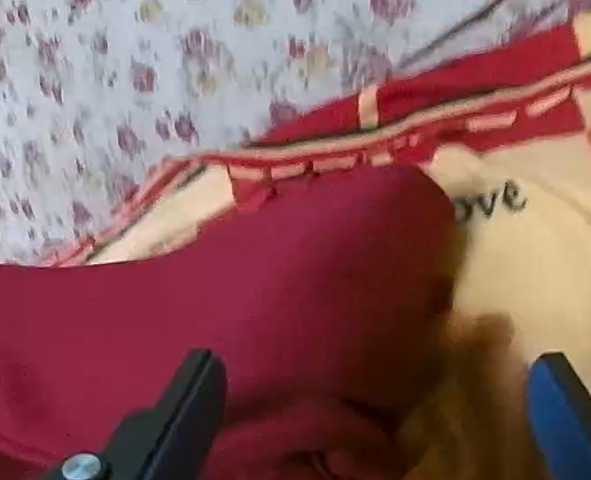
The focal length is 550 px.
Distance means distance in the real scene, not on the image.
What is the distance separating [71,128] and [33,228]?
0.149 meters

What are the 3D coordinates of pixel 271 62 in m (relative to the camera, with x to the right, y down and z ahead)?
(-0.020, -0.129, 0.382)

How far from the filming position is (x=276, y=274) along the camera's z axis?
202mm

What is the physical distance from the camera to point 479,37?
31.8 cm

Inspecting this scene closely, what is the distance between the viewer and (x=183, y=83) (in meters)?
0.420

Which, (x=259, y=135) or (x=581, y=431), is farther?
(x=259, y=135)

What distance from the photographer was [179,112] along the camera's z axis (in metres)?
0.431

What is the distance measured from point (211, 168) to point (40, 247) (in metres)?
0.278

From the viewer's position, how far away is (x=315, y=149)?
36.7cm

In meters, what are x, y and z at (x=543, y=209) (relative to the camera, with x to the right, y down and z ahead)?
(0.109, -0.013, 0.221)

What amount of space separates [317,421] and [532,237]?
0.398 ft

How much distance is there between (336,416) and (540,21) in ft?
0.903

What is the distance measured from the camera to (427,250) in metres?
0.226

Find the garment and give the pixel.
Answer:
(184, 313)

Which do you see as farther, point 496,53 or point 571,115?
point 496,53

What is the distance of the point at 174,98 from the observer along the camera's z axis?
0.429 meters

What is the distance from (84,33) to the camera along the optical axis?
0.446 metres

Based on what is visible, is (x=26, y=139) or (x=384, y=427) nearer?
(x=384, y=427)
